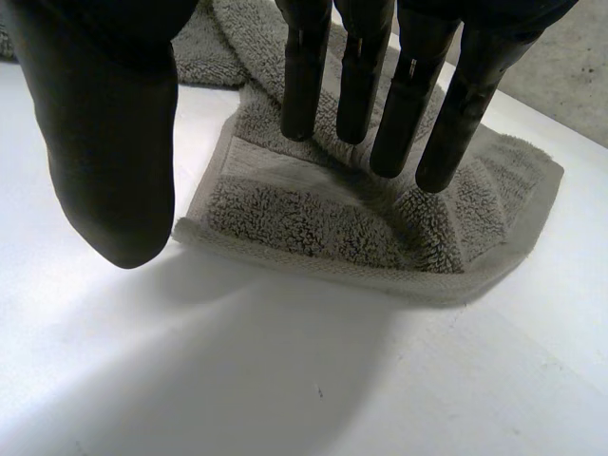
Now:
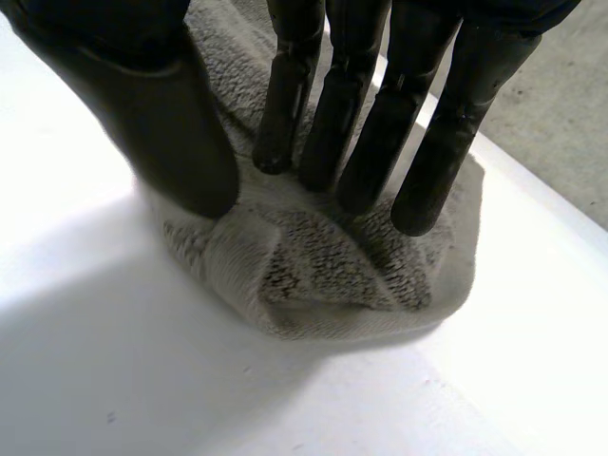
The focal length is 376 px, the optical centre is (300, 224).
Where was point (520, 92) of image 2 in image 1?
[591, 70]
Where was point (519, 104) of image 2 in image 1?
[591, 83]
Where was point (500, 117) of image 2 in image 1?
[570, 99]
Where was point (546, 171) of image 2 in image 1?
out of view
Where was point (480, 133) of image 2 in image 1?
[548, 118]
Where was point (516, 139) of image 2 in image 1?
[591, 119]
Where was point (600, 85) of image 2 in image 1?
out of view
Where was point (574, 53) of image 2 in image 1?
out of view
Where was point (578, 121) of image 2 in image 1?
out of view
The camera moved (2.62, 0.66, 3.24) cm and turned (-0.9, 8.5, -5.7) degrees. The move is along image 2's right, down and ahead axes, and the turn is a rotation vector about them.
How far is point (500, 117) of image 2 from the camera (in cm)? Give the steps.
In image 1: (570, 99)
Lens distortion: small
Corrected for the turn = (570, 99) rotated by (0.9, -8.5, 5.7) degrees = (504, 126)
Disparity in y = 126 - 117 = 9 px, too small to triangulate
Depth by eye ~ 58.3 cm
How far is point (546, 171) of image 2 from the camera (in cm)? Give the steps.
In image 1: out of view, so can't triangulate
Depth by eye ~ 56.7 cm
